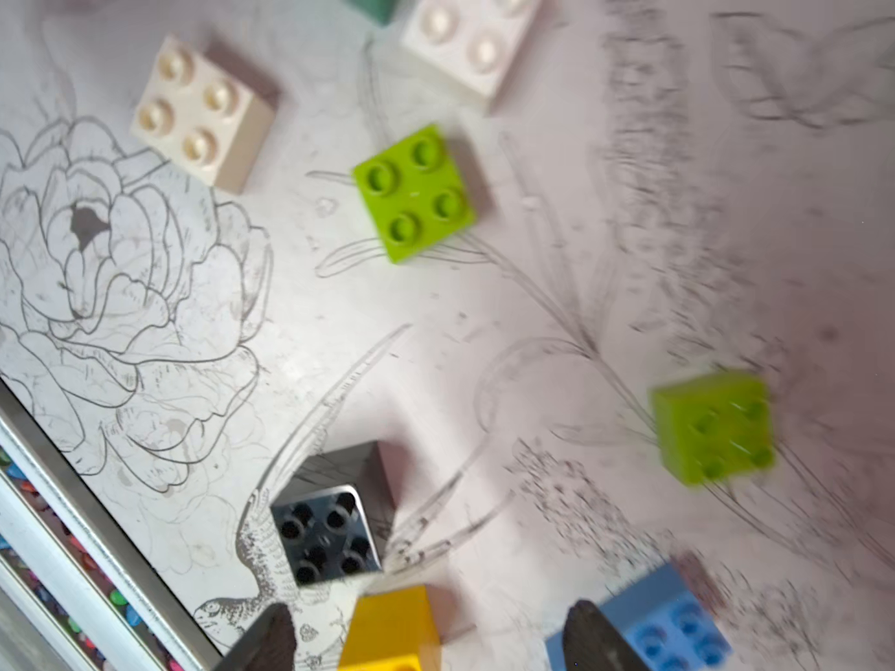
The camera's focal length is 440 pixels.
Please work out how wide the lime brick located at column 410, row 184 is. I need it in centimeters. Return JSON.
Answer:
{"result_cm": 3.1}
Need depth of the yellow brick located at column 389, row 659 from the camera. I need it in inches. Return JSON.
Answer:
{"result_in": 6.2}
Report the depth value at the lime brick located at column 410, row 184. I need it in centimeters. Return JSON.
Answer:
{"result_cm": 14.2}
